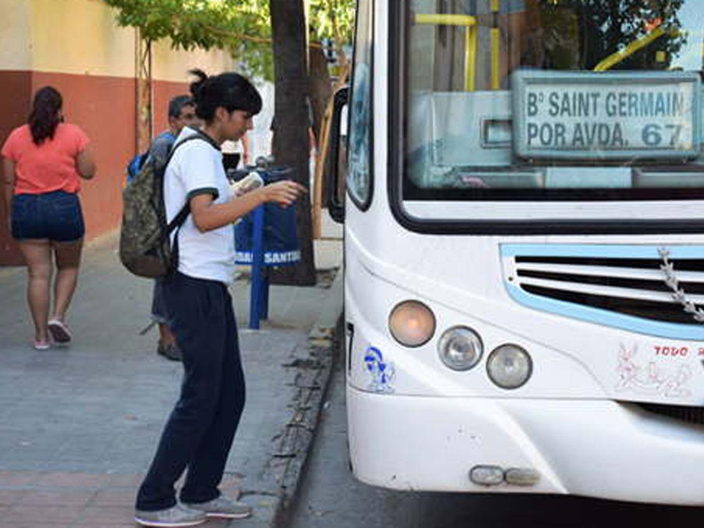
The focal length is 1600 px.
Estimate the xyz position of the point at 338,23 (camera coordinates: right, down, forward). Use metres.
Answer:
(-0.18, -3.13, 20.90)

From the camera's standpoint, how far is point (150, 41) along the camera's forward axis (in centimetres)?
2111

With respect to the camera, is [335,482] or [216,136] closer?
[216,136]

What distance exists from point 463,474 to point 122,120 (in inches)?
602

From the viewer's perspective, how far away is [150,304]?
44.5ft

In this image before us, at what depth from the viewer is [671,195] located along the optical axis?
580 centimetres

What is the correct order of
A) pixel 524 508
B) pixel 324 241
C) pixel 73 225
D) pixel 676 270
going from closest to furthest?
pixel 676 270 → pixel 524 508 → pixel 73 225 → pixel 324 241

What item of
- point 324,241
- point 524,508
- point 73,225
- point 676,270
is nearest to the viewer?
point 676,270

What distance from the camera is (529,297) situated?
5756mm

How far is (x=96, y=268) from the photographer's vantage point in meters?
16.2

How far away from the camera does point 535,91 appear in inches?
234

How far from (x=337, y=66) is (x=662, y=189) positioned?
55.7 ft

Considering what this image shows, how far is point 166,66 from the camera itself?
24.5m

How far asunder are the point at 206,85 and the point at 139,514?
68.4 inches

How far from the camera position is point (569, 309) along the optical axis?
571 cm

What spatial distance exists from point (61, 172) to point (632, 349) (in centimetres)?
564

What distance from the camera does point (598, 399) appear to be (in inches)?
224

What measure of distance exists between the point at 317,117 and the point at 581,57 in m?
16.3

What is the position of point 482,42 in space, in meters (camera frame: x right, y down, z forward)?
(0.49, -0.83, 5.98)

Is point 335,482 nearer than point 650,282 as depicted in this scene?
No

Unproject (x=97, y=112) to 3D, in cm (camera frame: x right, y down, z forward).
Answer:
(-300, -178, 1891)

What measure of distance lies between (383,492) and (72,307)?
5.95 meters

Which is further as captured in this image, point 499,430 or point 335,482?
point 335,482
